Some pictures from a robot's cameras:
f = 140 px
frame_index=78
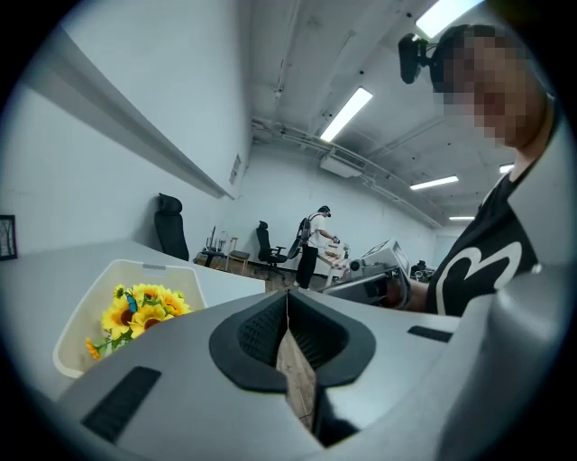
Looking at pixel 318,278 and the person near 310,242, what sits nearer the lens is the person near 310,242.
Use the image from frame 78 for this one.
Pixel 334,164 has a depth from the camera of 2.87 metres.
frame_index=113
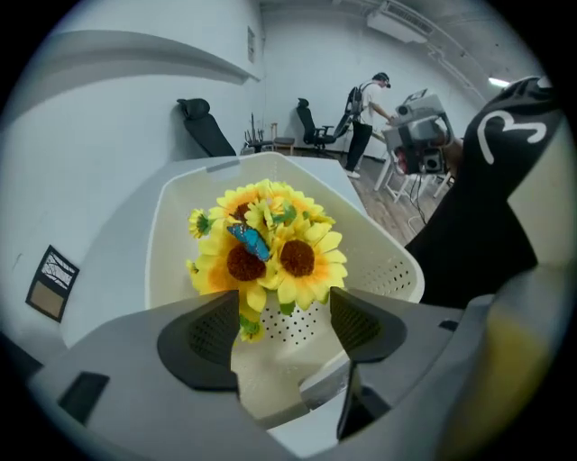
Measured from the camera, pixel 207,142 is 0.74 metres away.
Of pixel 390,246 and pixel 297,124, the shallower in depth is pixel 390,246.
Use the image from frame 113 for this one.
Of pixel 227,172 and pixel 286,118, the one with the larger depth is pixel 286,118.
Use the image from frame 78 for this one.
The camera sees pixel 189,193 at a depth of 1.32 metres.
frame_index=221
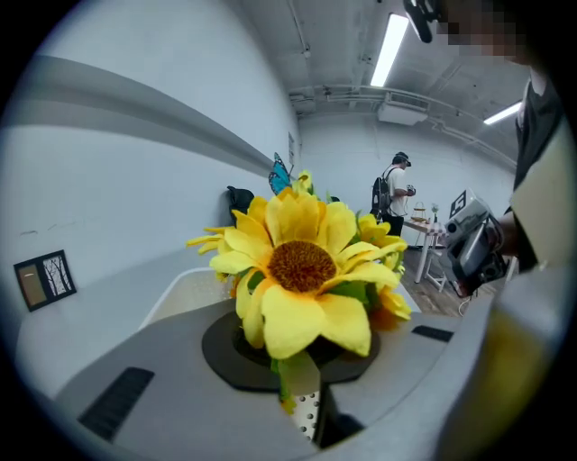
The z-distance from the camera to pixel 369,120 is 2.21 metres.
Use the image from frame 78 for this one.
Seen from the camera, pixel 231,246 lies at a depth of 2.29 metres.
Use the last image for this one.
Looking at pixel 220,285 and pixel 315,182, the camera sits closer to pixel 220,285.
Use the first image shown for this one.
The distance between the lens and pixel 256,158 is 3.02 metres.
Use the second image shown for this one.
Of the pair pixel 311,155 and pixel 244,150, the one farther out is pixel 311,155.
